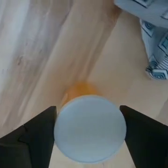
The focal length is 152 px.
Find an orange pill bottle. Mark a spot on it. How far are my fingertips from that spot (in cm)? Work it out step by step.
Where the fingertips would meet: at (90, 111), depth ~ 11.0 cm
Orange pill bottle: at (88, 127), depth ~ 8.6 cm
Ahead = object depth - fingertip depth = 8.6 - 11.0 = -2.4 cm
Right of the fingertips ~ -0.3 cm
Down from the fingertips ~ 0.5 cm
Distance = sqrt(ahead**2 + right**2 + down**2) = sqrt((-2.4)**2 + (-0.3)**2 + 0.5**2) = 2.5 cm
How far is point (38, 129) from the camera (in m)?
0.069
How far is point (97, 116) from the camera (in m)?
0.086
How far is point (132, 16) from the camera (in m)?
0.148
